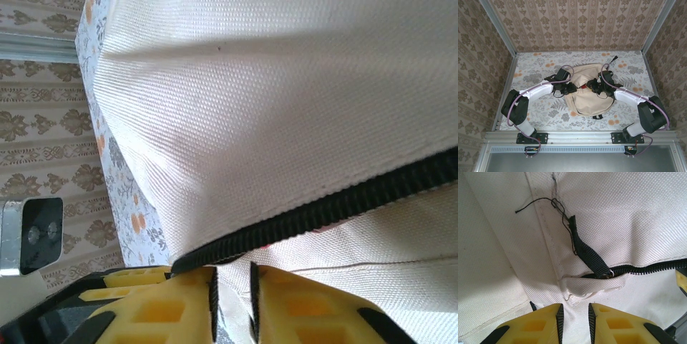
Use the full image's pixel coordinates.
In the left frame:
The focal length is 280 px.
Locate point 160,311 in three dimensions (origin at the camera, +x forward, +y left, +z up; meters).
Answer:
(0.067, 0.017, -0.034)

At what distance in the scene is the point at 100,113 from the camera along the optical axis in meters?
0.57

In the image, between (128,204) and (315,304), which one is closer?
(315,304)

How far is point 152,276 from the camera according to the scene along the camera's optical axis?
0.18 meters

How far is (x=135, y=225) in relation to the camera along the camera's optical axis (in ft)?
1.69

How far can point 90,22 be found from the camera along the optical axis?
1.697 feet

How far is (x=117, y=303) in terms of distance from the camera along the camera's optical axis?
0.218 ft

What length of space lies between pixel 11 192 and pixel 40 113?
19.1cm

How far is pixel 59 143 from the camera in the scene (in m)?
0.66

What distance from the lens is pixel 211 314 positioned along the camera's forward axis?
0.232 feet

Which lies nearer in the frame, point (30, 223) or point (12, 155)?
point (30, 223)

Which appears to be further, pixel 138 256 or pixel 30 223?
pixel 138 256

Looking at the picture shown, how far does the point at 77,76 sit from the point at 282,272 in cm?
80.1

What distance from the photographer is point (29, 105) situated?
0.64 metres

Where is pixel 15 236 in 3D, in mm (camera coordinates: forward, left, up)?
(148, 116, -35)

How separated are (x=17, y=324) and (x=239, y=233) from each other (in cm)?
13.0

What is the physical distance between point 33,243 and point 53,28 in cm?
65.9
